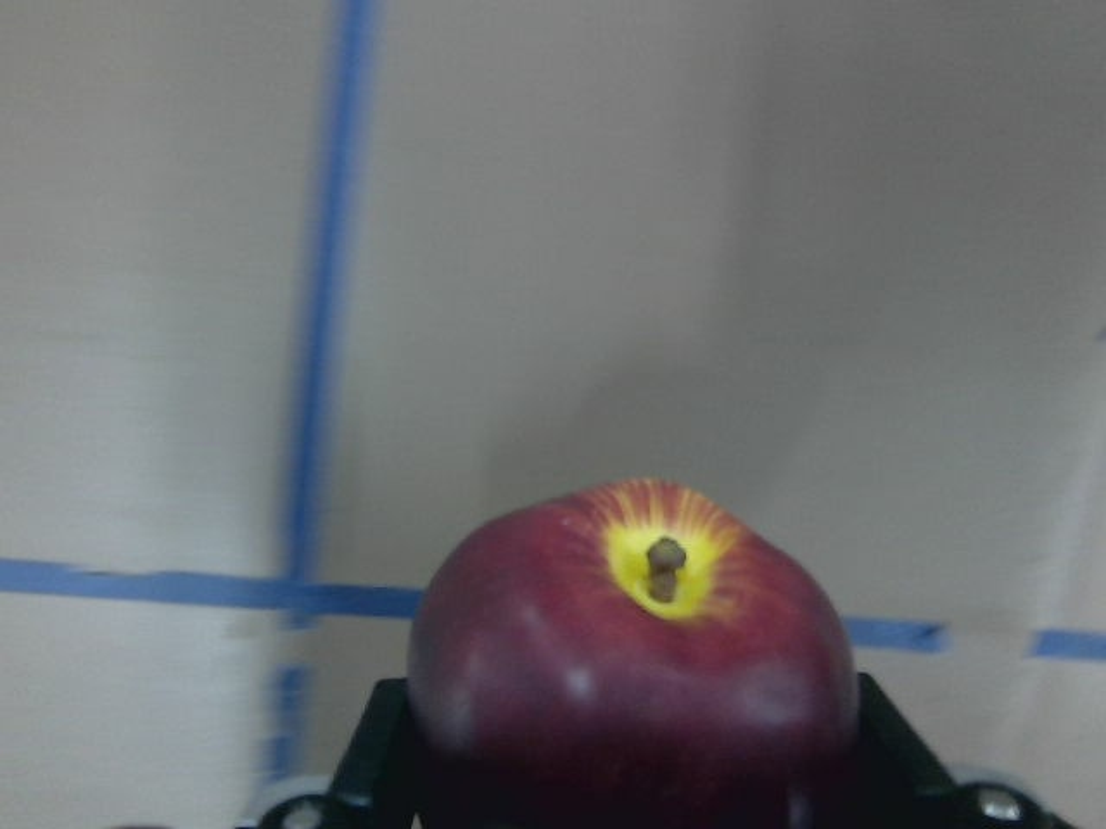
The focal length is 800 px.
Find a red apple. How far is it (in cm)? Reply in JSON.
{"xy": [624, 660], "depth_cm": 12.9}
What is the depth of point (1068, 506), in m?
0.256
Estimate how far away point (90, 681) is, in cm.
24.8
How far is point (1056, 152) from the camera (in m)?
0.234
